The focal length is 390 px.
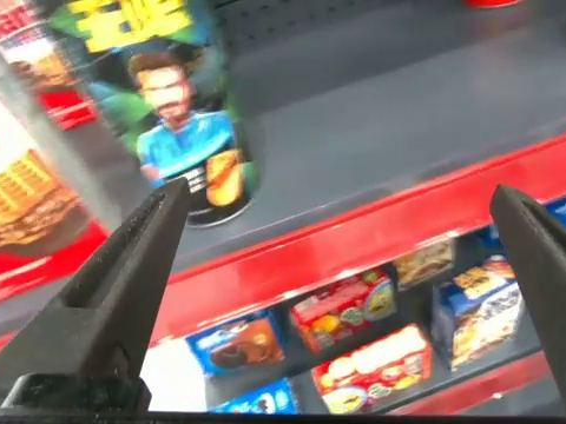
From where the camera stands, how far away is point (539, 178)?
233mm

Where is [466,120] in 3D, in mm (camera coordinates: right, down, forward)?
(128, -63, 258)

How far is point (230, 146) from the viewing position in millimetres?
233

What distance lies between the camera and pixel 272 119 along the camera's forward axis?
321mm

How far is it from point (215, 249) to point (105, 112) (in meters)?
0.095

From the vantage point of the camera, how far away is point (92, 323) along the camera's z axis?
75 millimetres

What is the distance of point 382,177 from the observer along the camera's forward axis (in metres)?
0.232

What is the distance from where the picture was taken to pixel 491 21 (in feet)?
1.201

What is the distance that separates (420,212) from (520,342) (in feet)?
1.372

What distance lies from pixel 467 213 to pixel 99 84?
0.225 m

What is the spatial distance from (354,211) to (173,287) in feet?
0.378

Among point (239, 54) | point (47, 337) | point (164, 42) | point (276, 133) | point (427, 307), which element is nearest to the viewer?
point (47, 337)

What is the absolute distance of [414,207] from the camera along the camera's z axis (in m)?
0.229

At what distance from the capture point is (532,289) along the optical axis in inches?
3.77

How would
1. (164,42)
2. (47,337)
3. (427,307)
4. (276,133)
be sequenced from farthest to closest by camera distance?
1. (427,307)
2. (276,133)
3. (164,42)
4. (47,337)

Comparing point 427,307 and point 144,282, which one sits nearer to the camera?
point 144,282

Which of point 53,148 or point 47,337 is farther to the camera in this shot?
point 53,148

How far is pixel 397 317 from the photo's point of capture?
23.17 inches

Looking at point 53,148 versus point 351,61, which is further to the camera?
point 351,61

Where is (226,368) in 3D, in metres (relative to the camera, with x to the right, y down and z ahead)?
(-0.087, 0.248, 0.613)

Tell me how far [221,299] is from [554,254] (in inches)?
7.33

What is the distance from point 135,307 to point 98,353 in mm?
16

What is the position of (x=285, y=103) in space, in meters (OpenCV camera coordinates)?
(0.004, -0.095, 0.336)
